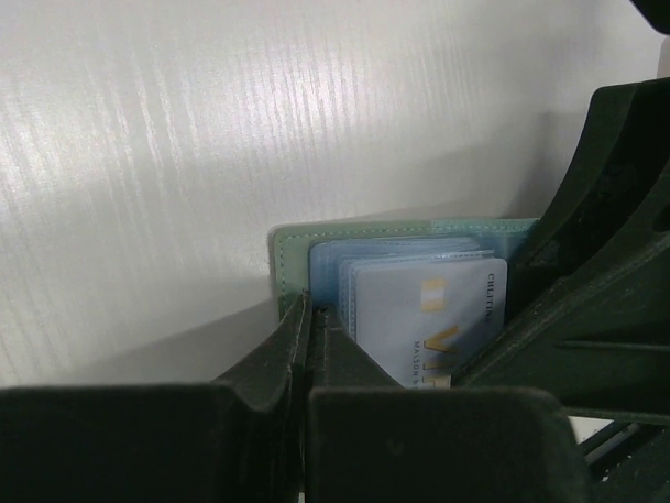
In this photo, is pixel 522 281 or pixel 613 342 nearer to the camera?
pixel 613 342

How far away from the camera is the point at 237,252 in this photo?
0.461 feet

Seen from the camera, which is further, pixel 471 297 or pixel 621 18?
pixel 621 18

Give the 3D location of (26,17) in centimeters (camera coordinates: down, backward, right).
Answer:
(-5.9, -11.0, -7.8)

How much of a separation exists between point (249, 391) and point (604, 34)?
0.23 metres

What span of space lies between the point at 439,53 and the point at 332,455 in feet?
0.55

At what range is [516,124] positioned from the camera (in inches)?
7.39

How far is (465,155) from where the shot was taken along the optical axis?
17.7cm

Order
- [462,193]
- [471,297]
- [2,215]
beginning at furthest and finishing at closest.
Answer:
[462,193] > [471,297] > [2,215]

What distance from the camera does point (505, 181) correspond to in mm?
188

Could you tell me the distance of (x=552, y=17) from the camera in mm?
190

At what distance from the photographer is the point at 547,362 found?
130 millimetres

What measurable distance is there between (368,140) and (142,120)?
75 mm

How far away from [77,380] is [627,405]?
16.6 cm

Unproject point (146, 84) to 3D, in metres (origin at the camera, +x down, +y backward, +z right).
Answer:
(-0.048, -0.124, -0.054)

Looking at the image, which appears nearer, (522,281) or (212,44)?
(212,44)

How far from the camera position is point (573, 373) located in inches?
5.15

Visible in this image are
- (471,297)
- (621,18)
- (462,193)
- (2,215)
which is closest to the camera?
(2,215)

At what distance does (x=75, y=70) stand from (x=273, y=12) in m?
0.06

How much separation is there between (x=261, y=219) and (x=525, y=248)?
0.314ft

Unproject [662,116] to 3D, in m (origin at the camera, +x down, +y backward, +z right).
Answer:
(-0.046, -0.143, 0.111)

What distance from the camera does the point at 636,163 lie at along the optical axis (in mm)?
147

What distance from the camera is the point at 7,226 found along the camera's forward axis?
0.11m
